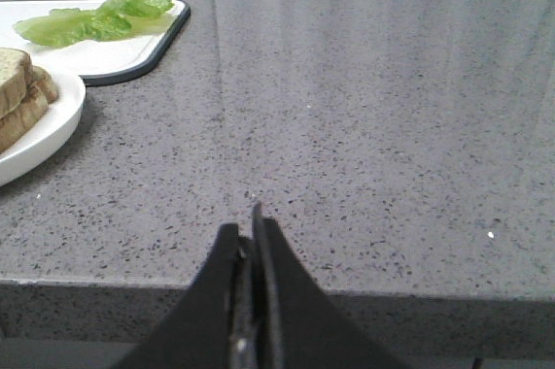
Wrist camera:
the lettuce L-R distance from jaws: left by 0.116m
TCP advance needed to reach the lettuce: 0.389m
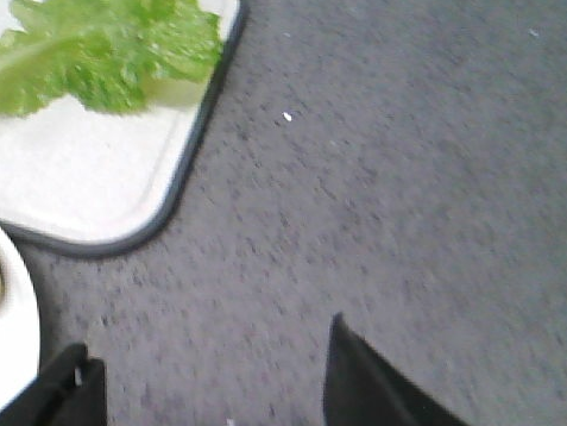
the white cutting board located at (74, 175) L-R distance from jaws: left by 0.071m
TCP advance needed to reach the white cutting board: 0.199m
